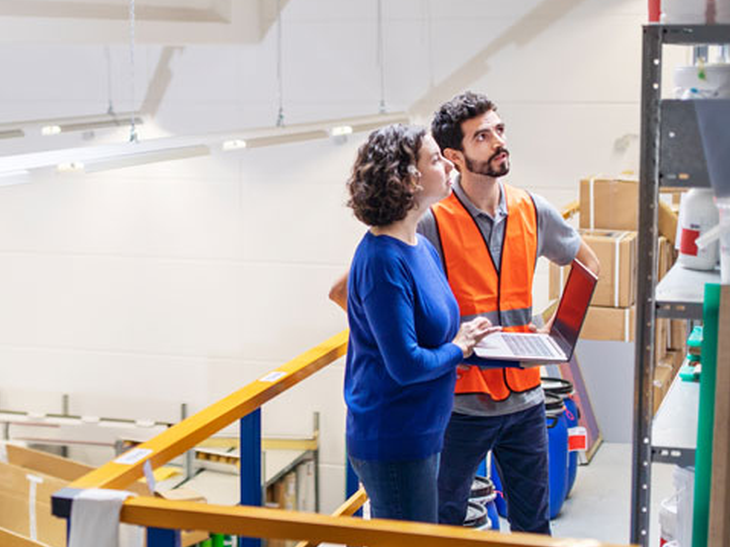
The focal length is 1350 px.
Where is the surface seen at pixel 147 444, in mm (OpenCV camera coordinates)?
(-526, 413, 3242)

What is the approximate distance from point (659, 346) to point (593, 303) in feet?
1.89

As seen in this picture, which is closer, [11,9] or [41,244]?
[11,9]

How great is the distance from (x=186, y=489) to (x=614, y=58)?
3813mm

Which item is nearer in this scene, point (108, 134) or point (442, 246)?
point (442, 246)

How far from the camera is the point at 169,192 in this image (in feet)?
31.1

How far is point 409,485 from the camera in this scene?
11.1 ft

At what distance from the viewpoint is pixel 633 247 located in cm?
702

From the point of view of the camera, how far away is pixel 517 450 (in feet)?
12.7

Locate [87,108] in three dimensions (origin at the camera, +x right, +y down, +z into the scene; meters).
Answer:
(-2.00, -1.19, 9.59)

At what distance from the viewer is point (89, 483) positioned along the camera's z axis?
9.70 ft

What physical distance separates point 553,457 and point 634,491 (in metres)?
3.08

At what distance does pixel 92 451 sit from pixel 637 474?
23.8ft

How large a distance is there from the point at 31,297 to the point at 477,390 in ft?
21.9

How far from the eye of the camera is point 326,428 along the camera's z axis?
30.7 ft

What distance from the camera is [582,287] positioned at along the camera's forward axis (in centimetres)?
410

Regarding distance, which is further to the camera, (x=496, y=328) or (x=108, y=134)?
(x=108, y=134)

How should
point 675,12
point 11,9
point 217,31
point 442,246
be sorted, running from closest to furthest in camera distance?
point 675,12 → point 442,246 → point 11,9 → point 217,31

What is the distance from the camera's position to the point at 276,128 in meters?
7.24

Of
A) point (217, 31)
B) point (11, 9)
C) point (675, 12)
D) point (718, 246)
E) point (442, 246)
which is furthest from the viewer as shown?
point (217, 31)

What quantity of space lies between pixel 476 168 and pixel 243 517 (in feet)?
4.78

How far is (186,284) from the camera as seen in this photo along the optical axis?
376 inches

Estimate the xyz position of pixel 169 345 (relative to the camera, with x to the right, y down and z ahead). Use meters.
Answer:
(-1.40, 0.51, 9.62)
